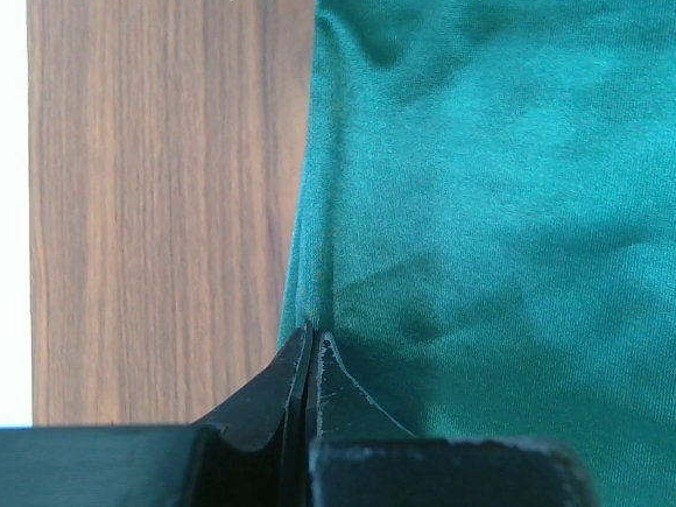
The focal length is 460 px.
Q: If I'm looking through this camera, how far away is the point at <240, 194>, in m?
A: It's 0.179 metres away.
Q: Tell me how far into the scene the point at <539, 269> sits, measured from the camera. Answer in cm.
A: Looks like 13.4 centimetres.
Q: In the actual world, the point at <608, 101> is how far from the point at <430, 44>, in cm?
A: Around 5.5 centimetres, point to point.
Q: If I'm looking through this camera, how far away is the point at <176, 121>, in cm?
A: I'd say 19.1 centimetres.
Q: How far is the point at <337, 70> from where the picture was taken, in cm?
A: Looks like 15.5 centimetres.
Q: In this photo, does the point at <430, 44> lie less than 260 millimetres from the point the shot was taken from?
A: Yes
